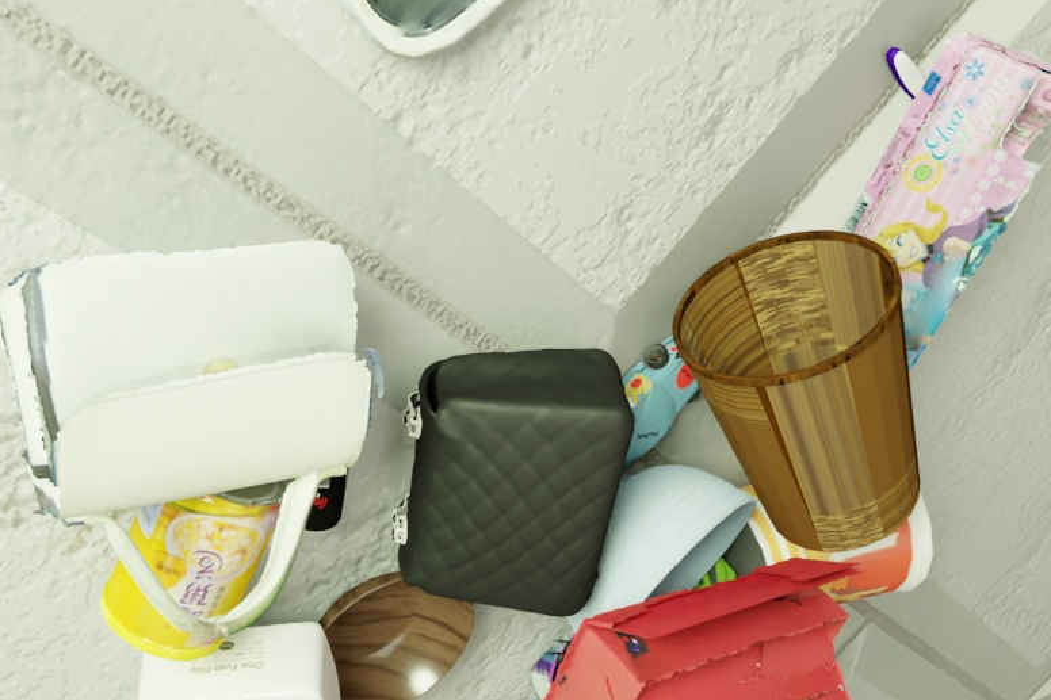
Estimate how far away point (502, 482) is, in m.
0.67
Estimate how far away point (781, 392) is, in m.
0.70
